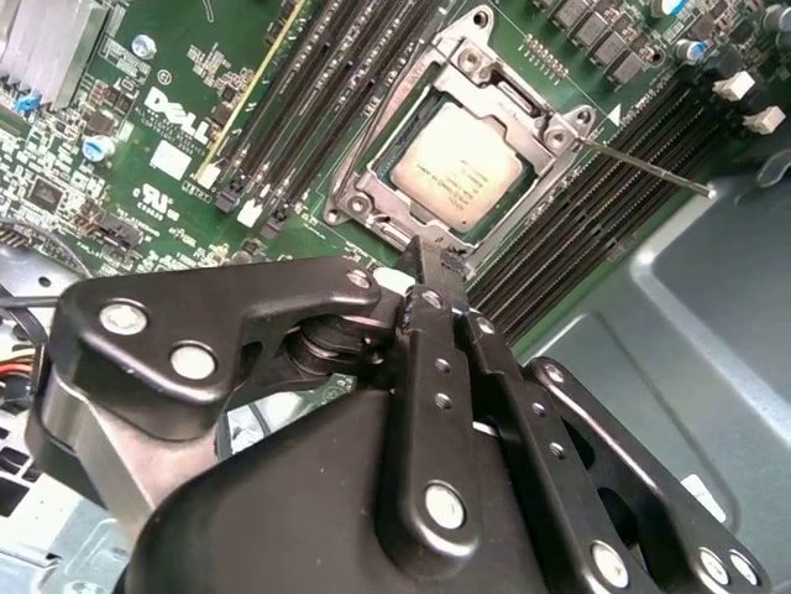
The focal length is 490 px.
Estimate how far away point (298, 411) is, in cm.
28.6
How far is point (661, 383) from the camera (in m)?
0.177
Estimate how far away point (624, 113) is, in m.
0.193
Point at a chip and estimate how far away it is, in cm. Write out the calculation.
Pixel: (460, 167)
Endpoints: (417, 135), (498, 200)
Apparent size = sqrt((498 - 417)**2 + (200 - 135)**2) = 104 px
Real size ~ 4.3 cm
Depth = focal length * real size / apparent size = 490 * 4.3 / 104 = 20.3 cm
